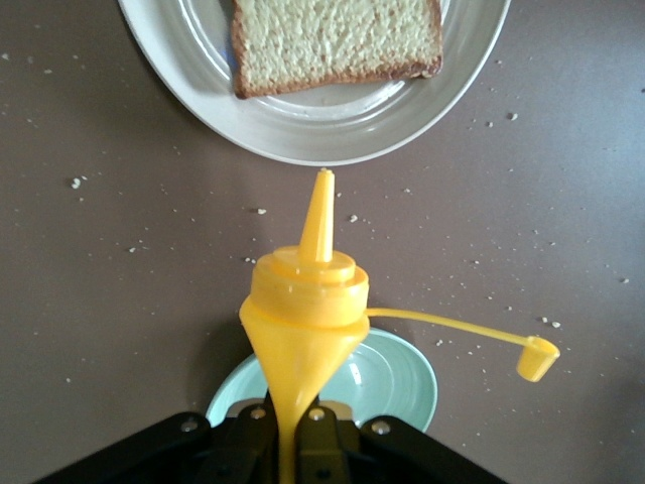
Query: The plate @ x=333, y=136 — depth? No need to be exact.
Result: About 230 millimeters.
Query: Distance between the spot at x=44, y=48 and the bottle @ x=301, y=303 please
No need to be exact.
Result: About 191 millimeters apart.
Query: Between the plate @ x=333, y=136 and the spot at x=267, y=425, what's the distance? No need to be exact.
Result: Close to 167 millimeters.
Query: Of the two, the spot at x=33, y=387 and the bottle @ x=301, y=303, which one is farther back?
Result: Probably the spot at x=33, y=387.
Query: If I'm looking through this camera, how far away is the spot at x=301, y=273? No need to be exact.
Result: I'd estimate 120 millimeters.
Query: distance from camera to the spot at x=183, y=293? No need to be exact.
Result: Maybe 269 millimeters.
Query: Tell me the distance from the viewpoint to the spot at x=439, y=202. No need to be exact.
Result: Somewhere near 284 millimeters.
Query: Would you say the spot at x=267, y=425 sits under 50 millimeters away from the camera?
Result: No.
